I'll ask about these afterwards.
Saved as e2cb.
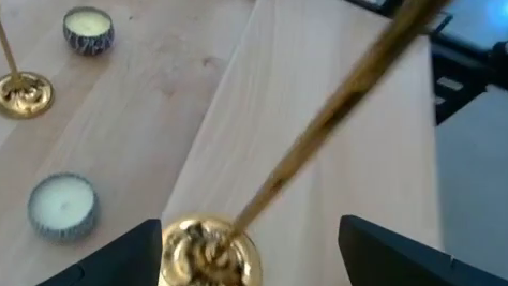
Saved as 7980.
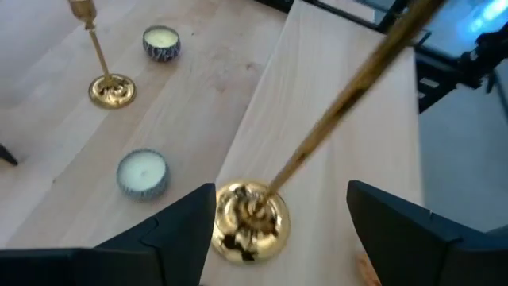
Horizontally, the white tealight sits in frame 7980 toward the left.
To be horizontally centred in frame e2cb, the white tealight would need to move right.
